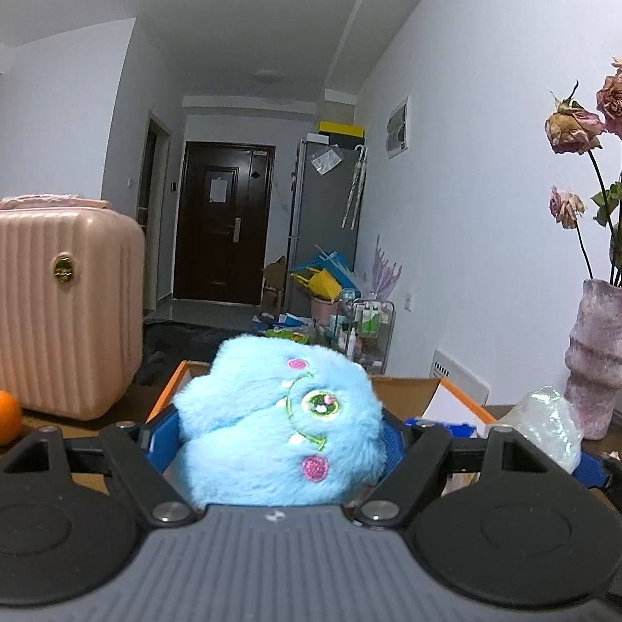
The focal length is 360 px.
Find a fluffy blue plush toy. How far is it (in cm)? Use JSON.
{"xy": [283, 422], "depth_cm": 11.5}
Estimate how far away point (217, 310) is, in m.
4.391
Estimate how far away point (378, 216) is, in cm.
237.2
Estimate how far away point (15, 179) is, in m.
2.178
